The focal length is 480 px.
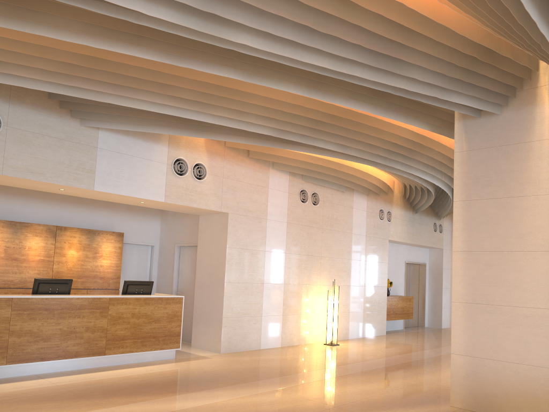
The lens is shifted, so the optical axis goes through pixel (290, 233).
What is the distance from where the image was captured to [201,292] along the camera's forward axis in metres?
9.24

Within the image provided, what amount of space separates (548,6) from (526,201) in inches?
85.1

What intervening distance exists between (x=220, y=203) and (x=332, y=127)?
2.70m

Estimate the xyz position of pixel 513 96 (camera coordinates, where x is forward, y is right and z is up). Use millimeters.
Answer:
(5531, 2587, 1588)

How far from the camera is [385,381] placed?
7005 mm

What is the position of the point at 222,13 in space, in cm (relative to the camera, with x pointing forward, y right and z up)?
(393, -57, 182)

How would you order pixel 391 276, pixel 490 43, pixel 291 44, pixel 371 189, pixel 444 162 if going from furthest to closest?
pixel 391 276 > pixel 371 189 > pixel 444 162 > pixel 490 43 > pixel 291 44

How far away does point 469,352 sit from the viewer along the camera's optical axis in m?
5.65

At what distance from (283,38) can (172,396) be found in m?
4.12

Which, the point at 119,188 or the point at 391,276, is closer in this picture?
the point at 119,188

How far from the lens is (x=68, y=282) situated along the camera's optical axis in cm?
706

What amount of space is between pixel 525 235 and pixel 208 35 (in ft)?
13.1

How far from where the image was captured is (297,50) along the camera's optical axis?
4.47 m

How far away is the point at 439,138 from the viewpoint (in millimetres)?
8286

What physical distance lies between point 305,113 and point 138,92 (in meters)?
2.28

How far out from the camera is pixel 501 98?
18.2 ft

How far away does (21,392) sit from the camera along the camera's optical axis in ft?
18.0

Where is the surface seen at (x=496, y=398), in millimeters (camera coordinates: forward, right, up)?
(5398, 2336, -1871)

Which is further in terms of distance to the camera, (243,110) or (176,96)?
(243,110)

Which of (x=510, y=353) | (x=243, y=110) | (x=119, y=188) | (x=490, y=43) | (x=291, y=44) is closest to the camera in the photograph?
(x=291, y=44)

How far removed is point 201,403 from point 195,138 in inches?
187

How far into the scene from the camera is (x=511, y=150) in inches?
219

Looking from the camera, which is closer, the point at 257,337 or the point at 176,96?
the point at 176,96
